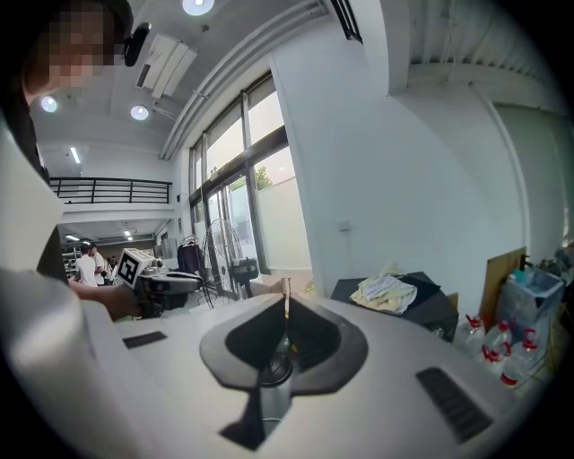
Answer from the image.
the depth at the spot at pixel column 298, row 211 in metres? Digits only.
1.74
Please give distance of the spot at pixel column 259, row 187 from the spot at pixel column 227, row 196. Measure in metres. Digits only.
0.85
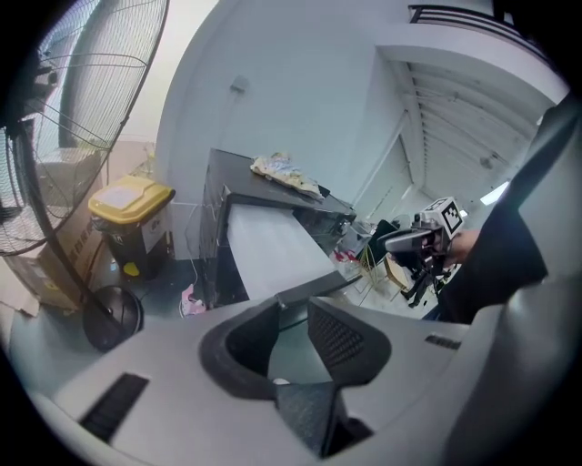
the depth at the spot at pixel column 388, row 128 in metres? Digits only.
1.37
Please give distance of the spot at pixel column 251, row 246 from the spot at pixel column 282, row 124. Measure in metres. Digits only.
0.98
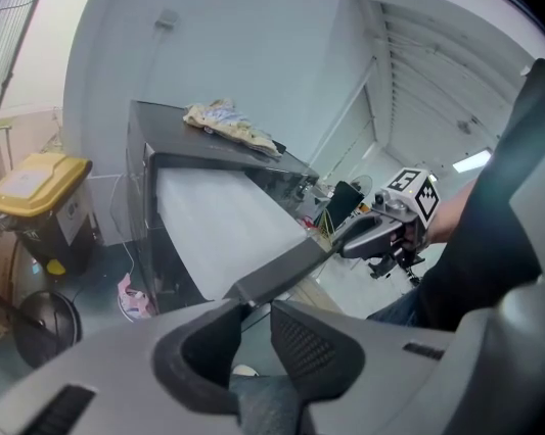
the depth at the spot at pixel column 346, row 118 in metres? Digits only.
2.29
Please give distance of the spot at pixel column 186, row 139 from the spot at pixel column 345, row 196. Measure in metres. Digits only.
2.98
